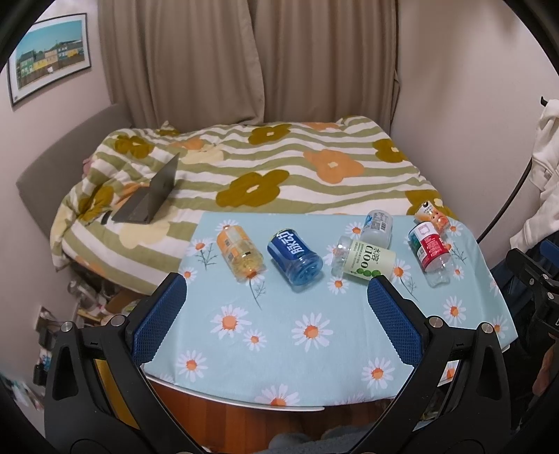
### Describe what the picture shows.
A bedroom with a striped, flowered quilt on a bed, an open laptop on it, and several bottles or cups lying on a light blue daisy-patterned cloth in front of a gripper.

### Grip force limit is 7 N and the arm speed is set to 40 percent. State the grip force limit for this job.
The grip force limit is 7 N.

### Give the depth of the flowered striped quilt near <280, 168> relative to the camera. Measure in mm. Answer in JSON.
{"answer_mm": 932}

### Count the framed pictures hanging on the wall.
There is one framed picture on the wall.

### camera to the daisy cloth near <280, 335> distance pls
Measure in mm. Answer in JSON.
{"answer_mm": 300}

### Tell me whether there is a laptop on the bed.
Yes, there is.

### What's the depth of the half-open laptop near <150, 196> in this frame (mm)? Answer in JSON.
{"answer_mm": 707}

